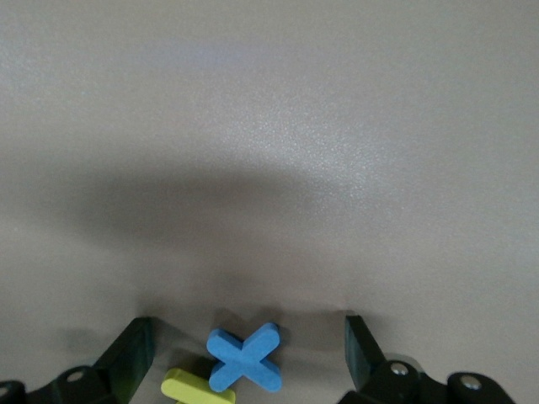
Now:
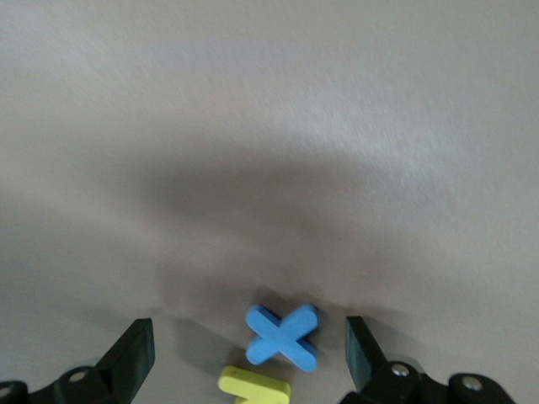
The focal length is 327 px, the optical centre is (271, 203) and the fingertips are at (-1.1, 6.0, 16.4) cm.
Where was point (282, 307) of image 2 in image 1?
[243, 329]
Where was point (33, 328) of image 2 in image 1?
out of view
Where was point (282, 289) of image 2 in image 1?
[242, 309]
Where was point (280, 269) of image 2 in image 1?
[238, 290]
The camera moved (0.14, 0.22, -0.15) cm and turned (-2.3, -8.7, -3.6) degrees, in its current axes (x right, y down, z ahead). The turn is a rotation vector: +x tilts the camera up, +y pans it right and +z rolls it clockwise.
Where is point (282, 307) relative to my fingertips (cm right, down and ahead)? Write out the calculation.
Match in image 1: (243, 329)
Lens distortion: small
With the camera's turn undone = (243, 329) rotated by (2.3, 8.7, 3.6) degrees = (285, 313)
Disparity in y = 313 − 307 = 6 px, too small to triangulate
Depth ≈ 14.6 cm
Right of the camera = (x − centre x) × depth / focal length = (282 − 271) × 14.6 / 327 = 0.5 cm
Down from the camera = (y − centre y) × depth / focal length = (307 − 203) × 14.6 / 327 = 4.6 cm
Offset = (right, down, depth) − fingertips = (0.5, 4.6, 14.6) − (-1.1, 6.0, 16.4) = (1.6, -1.4, -1.8) cm
Would the fingertips close on that exact spot? maybe
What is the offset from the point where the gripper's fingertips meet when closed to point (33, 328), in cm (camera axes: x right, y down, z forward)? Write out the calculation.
Match in image 1: out of view, so can't triangulate
Depth ≈ 16.1 cm
Right of the camera ≈ -11.9 cm
Down from the camera ≈ 6.3 cm
Offset = (right, down, depth) − fingertips = (-11.9, 6.3, 16.1) − (-1.1, 6.0, 16.4) = (-10.8, 0.3, -0.3) cm
Would the fingertips close on that exact spot? no
